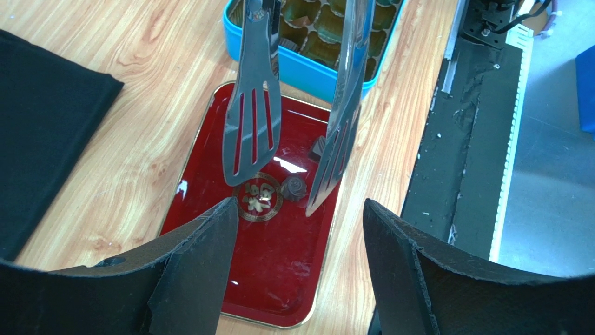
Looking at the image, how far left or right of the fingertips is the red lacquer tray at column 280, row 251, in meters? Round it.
left 0.02 m
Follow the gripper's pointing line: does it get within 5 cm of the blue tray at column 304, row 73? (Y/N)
N
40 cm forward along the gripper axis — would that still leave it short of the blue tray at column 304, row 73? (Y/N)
N
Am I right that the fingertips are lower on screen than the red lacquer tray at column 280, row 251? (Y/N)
N
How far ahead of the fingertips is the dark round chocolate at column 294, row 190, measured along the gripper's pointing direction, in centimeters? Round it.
11 cm
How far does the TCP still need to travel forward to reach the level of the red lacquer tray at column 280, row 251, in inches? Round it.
2 in
